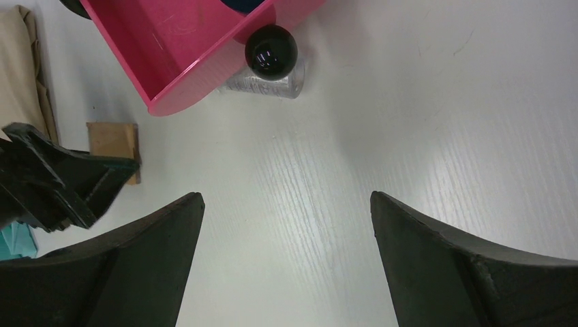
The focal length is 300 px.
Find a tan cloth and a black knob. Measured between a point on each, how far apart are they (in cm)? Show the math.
Tan cloth: at (24, 105), depth ≈ 34.4 cm
Black knob: at (271, 45), depth ≈ 16.1 cm
Offset across the image ≈ 30.1 cm
Depth offset = 34.4 - 16.1 = 18.3 cm
Straight-line distance = sqrt(offset across the image^2 + depth offset^2) = sqrt(30.1^2 + 18.3^2) = 35.2 cm
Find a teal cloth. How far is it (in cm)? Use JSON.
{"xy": [17, 241], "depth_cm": 41.2}
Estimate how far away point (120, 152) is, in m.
0.322
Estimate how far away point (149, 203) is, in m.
0.330
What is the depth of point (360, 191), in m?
0.246
